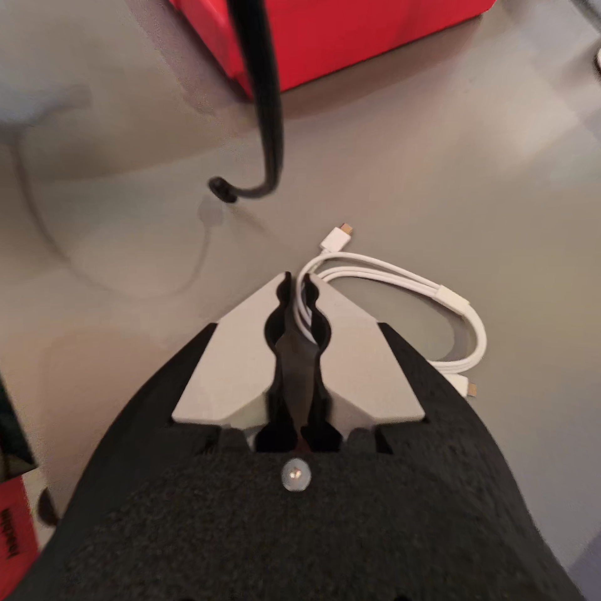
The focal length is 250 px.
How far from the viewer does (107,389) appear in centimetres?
12.9

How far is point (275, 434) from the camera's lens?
0.135m

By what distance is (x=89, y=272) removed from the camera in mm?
141

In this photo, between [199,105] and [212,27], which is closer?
[212,27]

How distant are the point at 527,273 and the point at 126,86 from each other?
0.311m

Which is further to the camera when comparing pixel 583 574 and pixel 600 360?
pixel 600 360

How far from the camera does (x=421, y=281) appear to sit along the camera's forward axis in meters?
0.161

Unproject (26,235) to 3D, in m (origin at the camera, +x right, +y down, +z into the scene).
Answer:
(-0.153, -0.036, 0.141)

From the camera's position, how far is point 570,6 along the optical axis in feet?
0.890

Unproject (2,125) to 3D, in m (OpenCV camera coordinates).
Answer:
(-0.181, -0.106, 0.153)

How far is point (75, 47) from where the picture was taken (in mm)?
174

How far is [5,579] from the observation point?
0.421ft

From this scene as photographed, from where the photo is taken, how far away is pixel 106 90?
169 millimetres

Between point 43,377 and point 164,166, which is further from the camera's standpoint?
point 164,166

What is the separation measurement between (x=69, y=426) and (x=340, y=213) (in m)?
0.192

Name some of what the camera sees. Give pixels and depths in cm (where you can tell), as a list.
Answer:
- smooth red plastic bin (357,32): 17.8 cm
- glossy white plastic cable (406,286)
- smooth matt grey table (455,162): 19.9 cm

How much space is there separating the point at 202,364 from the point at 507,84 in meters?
0.340

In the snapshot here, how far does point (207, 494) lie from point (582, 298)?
0.266 m
